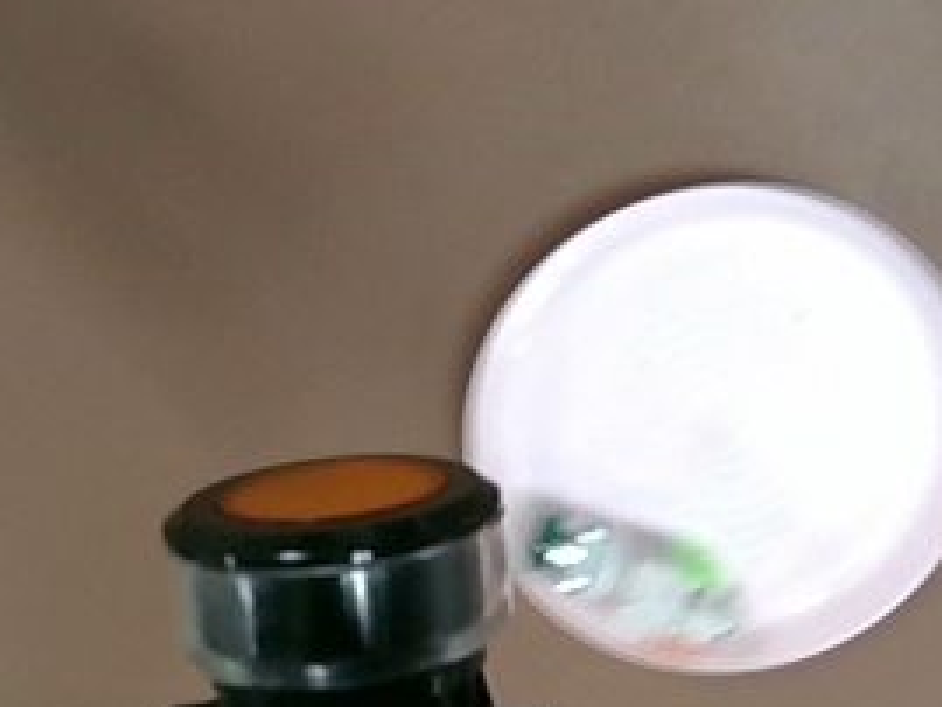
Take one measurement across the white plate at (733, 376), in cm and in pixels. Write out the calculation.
True span ≈ 18.2 cm
Opposite edges: (641, 205), (826, 648)
Apparent span = √((826 - 641)² + (648 - 205)²) = 480 px
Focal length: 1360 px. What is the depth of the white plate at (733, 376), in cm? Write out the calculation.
Depth = focal length · true span / apparent span = 1360 · 18.2 / 480 = 51.6 cm
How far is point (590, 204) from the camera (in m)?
0.498
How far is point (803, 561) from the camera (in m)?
0.513
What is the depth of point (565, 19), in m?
0.485
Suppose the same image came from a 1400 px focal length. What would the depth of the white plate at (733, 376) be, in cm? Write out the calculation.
Depth = focal length · true span / apparent span = 1400 · 18.2 / 480 = 53.1 cm
